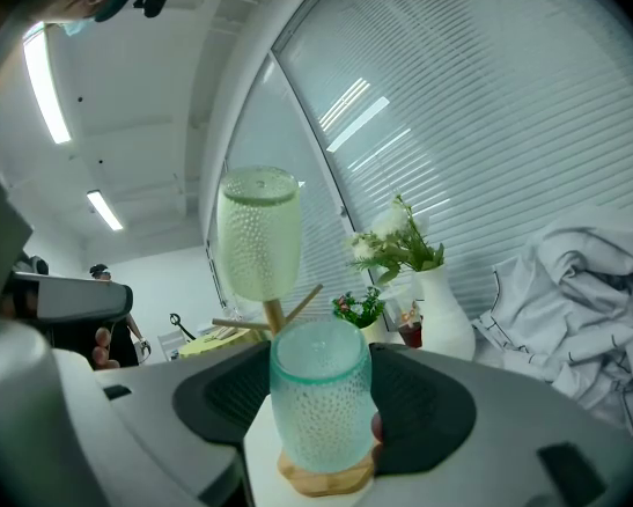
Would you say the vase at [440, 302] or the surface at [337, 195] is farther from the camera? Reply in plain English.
the surface at [337, 195]
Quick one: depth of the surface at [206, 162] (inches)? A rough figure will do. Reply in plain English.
Its depth is about 85 inches.
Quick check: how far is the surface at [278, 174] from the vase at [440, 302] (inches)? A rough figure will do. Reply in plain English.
Best guess: 12 inches.
